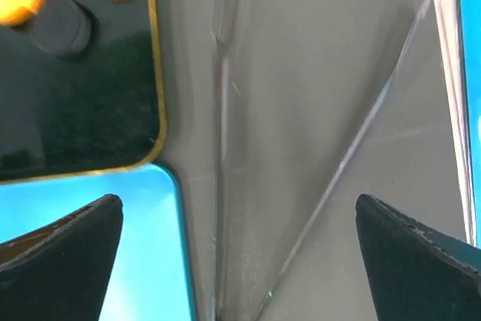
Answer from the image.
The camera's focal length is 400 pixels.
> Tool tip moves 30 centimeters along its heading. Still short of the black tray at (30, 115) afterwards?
no
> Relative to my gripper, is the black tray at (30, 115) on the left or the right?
Going by the photo, left.
